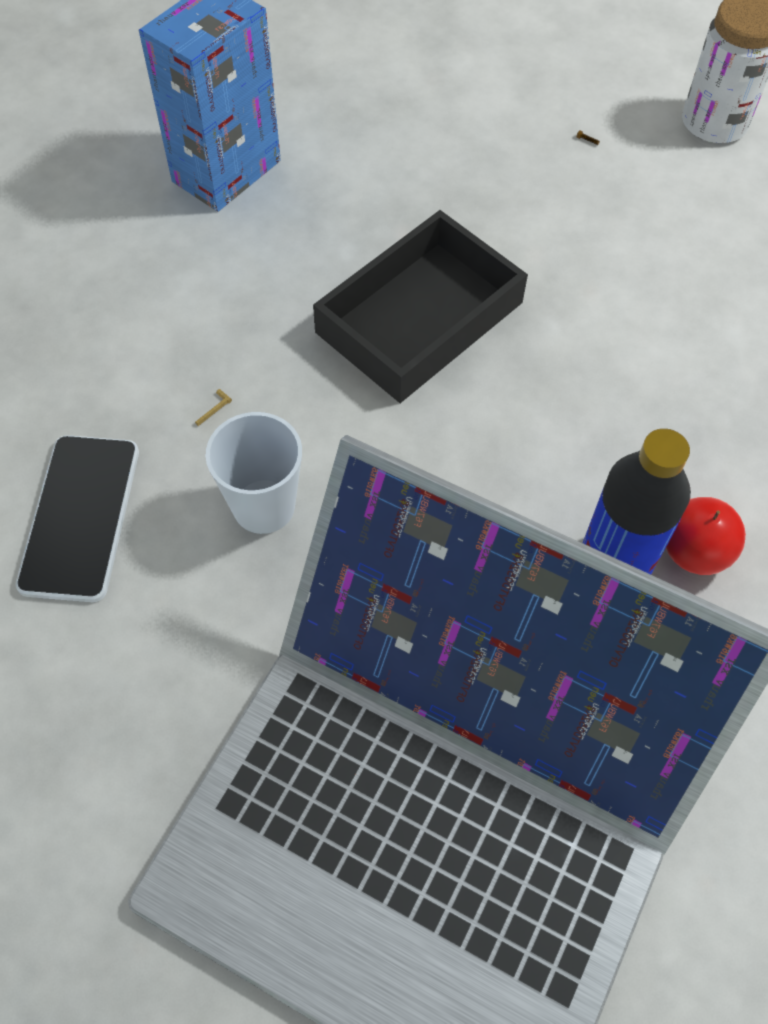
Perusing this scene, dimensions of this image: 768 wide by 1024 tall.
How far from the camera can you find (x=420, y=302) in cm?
95.8

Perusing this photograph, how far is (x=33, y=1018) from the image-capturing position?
2.231 feet

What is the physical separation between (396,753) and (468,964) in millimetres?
145

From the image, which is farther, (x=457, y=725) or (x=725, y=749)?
(x=457, y=725)

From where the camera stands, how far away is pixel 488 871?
2.340 ft

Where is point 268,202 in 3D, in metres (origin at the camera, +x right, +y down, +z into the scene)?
(-0.110, -0.295, 1.018)

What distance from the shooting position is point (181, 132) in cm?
95.2

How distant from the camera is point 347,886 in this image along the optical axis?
0.709 m

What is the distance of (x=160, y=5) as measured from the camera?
3.788ft

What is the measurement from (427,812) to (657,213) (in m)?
0.611

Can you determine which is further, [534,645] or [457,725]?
[457,725]

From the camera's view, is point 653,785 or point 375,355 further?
point 375,355

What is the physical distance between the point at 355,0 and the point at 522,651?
803 mm

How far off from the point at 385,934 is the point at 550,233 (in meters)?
0.637

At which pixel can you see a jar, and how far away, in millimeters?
(729, 72), 985 millimeters

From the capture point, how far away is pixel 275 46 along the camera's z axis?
1.125m

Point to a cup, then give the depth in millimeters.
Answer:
[256,466], 851 millimeters

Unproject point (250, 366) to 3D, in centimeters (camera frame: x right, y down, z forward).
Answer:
(-11.6, -12.6, 92.6)

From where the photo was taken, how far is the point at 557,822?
72.9 cm
